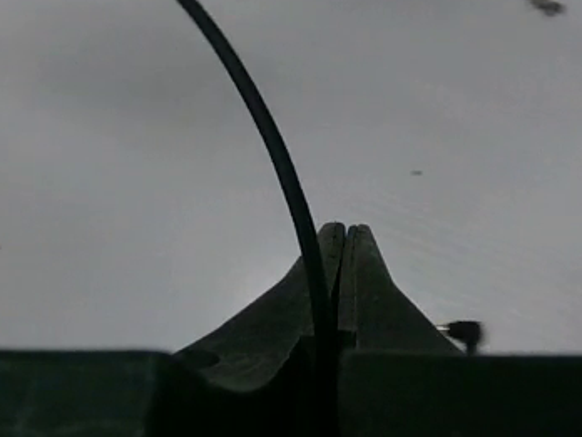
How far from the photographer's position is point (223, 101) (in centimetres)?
36.8

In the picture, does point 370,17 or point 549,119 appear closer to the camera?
point 549,119

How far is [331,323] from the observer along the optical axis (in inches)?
3.58

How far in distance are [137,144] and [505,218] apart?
0.678ft

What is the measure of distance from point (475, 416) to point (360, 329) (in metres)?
0.056

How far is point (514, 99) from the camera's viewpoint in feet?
0.996

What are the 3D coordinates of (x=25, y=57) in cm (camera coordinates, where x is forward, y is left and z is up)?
(44.4, 17.3, 10.6)

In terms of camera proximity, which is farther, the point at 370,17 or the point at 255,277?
the point at 370,17

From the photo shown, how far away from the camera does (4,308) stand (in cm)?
36.0

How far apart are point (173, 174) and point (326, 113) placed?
0.088 meters

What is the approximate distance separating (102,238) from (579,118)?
24.6 cm

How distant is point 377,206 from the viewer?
1.005 feet

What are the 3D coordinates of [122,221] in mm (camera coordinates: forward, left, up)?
(356, 87, -1)

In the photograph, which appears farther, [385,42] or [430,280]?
[385,42]

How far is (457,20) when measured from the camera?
335 mm

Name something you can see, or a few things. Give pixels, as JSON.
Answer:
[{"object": "cord", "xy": [231, 69]}]

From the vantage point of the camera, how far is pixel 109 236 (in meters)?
0.355

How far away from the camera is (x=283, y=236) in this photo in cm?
31.8
